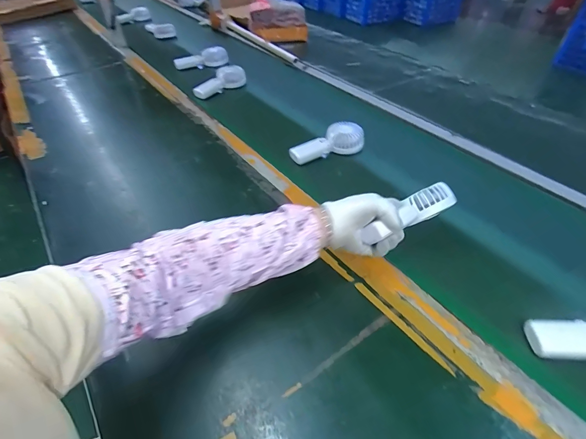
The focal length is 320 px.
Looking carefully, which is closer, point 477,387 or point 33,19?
point 477,387

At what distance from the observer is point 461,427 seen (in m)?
0.364

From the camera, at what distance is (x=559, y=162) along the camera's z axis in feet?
2.815

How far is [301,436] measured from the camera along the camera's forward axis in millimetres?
356

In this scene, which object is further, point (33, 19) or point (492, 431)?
point (33, 19)

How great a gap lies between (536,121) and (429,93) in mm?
307

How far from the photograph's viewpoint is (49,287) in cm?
23.9

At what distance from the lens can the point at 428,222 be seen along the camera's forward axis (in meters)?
0.532

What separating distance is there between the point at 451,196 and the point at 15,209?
196.2 cm

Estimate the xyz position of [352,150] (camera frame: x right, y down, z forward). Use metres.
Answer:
(0.139, -0.162, 0.762)

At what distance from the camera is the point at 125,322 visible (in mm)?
276

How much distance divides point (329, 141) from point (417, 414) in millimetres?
553

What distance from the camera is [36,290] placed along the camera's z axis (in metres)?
0.232

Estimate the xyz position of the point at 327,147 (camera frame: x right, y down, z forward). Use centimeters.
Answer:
(8.0, -16.3, 73.9)

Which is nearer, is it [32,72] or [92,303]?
[92,303]

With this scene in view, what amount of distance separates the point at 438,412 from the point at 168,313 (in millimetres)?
324

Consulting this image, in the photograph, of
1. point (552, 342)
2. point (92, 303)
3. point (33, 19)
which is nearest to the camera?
point (92, 303)

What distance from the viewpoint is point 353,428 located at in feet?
1.179

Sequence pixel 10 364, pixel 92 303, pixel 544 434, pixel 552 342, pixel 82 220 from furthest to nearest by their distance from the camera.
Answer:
pixel 82 220 > pixel 552 342 > pixel 544 434 > pixel 92 303 > pixel 10 364

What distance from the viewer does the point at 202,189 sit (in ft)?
2.321

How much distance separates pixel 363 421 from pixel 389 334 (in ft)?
0.371

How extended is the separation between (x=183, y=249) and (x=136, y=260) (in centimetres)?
6.3

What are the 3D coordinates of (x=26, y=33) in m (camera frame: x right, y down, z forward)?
(-0.995, -0.695, 1.212)
